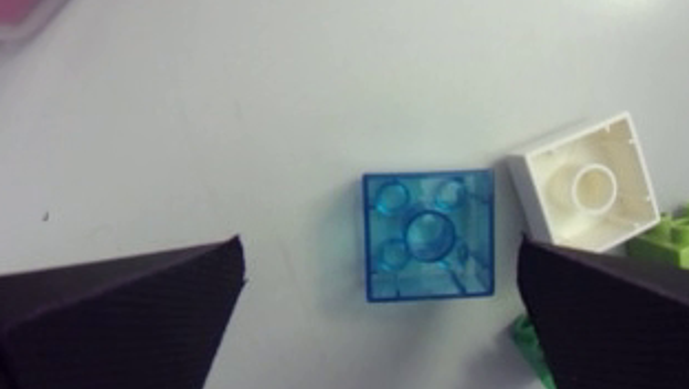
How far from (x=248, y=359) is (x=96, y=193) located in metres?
0.070

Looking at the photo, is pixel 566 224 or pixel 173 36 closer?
pixel 566 224

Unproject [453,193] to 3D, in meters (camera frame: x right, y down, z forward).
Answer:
(0.027, 0.000, 0.121)

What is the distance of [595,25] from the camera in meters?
0.132

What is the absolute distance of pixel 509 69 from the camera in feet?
0.444

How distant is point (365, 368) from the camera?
0.147 m

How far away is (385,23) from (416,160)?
0.040 metres

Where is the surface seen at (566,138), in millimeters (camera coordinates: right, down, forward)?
(55, -13, 115)

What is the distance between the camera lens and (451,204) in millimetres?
121

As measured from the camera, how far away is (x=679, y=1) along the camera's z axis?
0.129m

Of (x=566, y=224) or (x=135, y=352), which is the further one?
(x=566, y=224)

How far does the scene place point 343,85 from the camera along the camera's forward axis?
0.139 meters

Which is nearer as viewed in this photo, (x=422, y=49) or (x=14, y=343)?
(x=14, y=343)

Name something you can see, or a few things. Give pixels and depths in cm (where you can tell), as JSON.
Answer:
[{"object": "dark green brick", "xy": [533, 352]}, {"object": "translucent blue brick", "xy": [427, 235], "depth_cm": 12.2}, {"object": "white brick", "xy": [588, 182], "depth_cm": 11.8}]

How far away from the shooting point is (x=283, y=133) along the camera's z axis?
0.464 ft

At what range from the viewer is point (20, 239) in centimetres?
15.1

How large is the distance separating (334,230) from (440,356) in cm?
5.0

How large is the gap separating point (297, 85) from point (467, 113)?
4.9 centimetres
